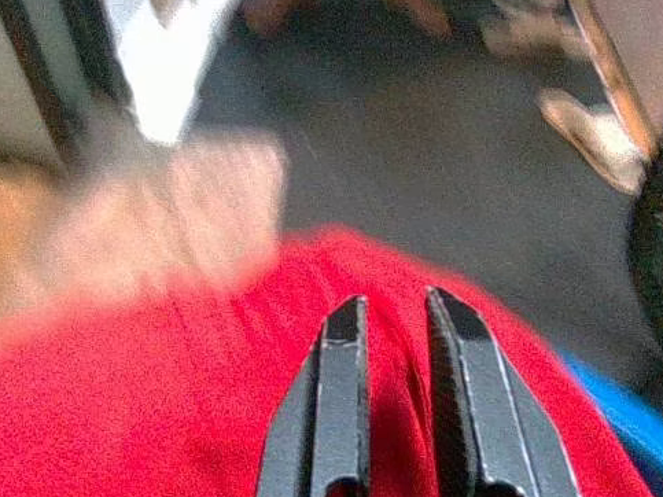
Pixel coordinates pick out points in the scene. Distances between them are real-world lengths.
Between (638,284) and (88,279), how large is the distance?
719 millimetres

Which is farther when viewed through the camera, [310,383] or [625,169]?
[625,169]

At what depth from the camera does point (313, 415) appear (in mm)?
77

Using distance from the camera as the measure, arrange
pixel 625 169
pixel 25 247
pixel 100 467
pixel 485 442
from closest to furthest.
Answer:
pixel 485 442 < pixel 100 467 < pixel 25 247 < pixel 625 169

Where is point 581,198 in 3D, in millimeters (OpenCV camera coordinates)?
(436, -87, 975)

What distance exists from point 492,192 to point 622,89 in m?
0.38

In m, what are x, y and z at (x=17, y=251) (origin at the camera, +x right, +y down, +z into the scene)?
(-0.469, 0.005, 0.826)

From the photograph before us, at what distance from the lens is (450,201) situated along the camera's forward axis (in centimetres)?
95.1

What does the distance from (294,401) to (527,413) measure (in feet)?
0.11

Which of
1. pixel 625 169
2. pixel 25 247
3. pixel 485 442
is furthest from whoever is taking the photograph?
pixel 625 169

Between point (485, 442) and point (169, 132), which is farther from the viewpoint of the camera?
point (169, 132)

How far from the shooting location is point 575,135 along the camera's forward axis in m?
1.07

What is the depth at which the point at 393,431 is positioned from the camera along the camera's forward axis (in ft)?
0.36

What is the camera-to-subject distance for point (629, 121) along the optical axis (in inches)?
41.82

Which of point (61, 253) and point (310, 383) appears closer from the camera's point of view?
point (310, 383)

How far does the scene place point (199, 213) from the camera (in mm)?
904

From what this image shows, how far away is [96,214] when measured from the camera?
0.88 m

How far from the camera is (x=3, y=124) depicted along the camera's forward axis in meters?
0.84

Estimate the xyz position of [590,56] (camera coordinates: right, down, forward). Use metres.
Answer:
(0.570, -0.421, 1.221)

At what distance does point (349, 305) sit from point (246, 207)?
0.83 m

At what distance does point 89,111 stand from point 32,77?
146 mm

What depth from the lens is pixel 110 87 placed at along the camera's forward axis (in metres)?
0.93

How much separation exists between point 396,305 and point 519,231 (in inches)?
32.96
